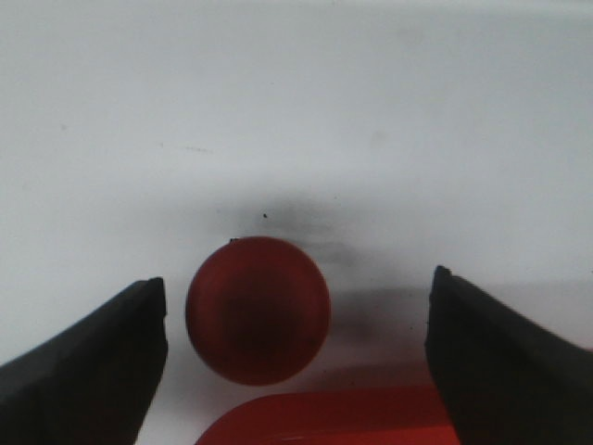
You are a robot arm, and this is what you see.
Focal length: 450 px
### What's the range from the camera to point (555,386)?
69 millimeters

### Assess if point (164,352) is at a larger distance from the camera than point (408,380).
nope

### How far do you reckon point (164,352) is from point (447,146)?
157 millimeters

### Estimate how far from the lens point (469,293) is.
99 millimeters

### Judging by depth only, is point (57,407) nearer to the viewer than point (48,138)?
yep

